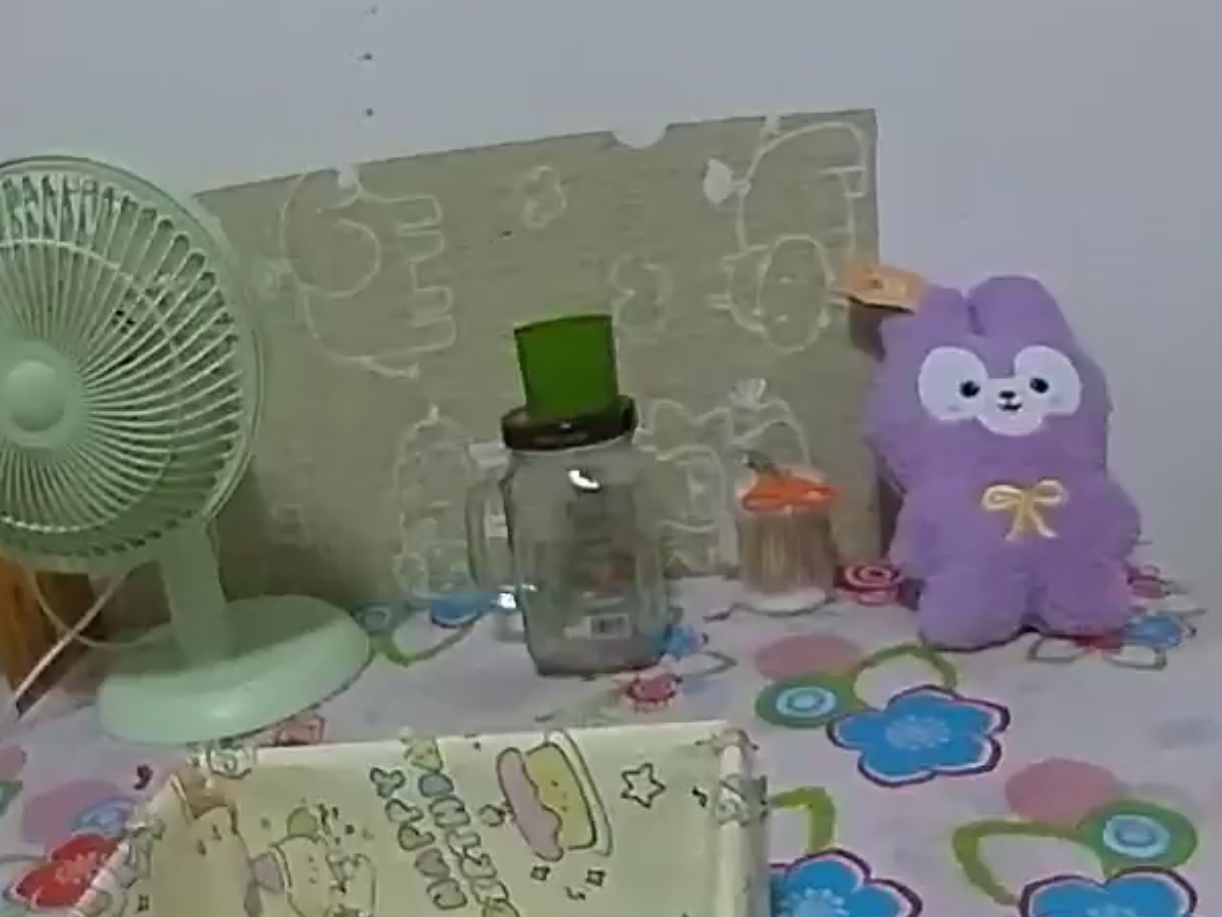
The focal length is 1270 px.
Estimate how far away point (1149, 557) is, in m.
0.813
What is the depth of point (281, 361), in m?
0.749
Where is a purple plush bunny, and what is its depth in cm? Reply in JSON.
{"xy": [985, 406], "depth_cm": 67.1}
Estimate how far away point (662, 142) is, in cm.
71.1
